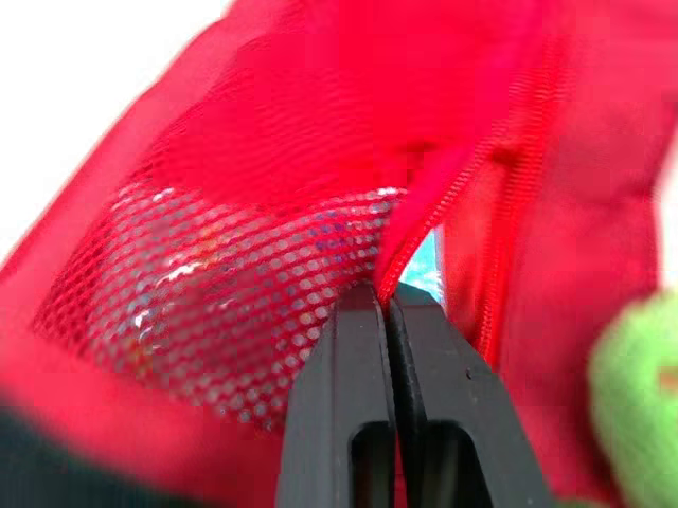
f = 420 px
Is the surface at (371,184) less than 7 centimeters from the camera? no
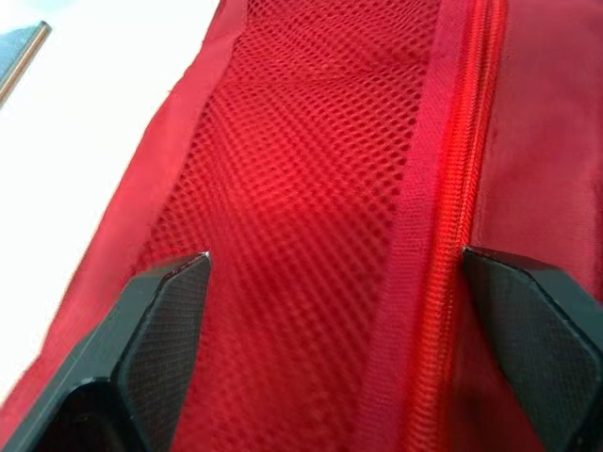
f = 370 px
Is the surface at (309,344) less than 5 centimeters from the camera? no
